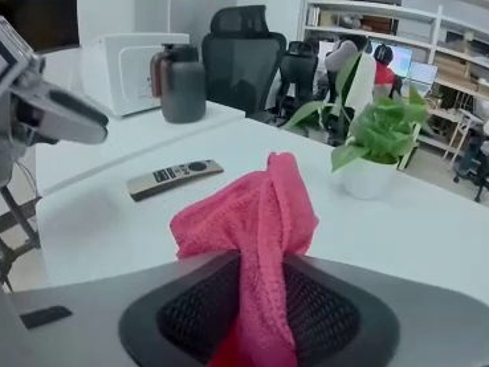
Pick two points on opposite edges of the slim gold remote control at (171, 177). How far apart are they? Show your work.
Actual size ~ 16.3 cm
Opposite edges: (128, 192), (215, 162)
Apparent size = sqrt((215 - 128)**2 + (192 - 162)**2) = 92 px
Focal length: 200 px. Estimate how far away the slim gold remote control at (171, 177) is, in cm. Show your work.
Depth = focal length * actual size / apparent size = 200 * 16.3 / 92 = 35.4 cm
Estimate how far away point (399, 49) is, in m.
1.968
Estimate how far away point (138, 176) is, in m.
0.316
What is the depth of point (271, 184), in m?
0.119
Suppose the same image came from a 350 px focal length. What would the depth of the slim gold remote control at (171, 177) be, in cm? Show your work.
Depth = focal length * actual size / apparent size = 350 * 16.3 / 92 = 62.0 cm
